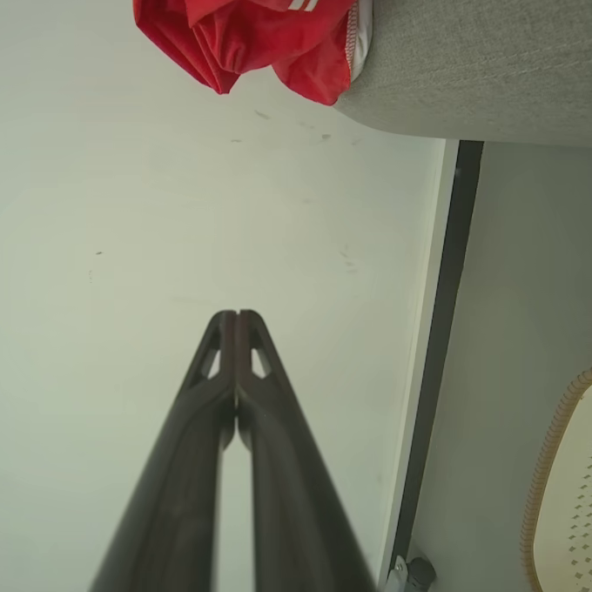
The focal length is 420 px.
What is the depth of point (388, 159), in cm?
62.8
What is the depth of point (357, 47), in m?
0.271
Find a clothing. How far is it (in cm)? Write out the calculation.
Location: (253, 27)
Opposite edges: (145, 35), (346, 35)
Size in pixels = 346 - 145 = 201 px
Actual size: about 13.0 cm
Depth = focal length * actual size / size in pixels = 420 * 13.0 / 201 = 27.2 cm
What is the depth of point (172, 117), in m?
0.565
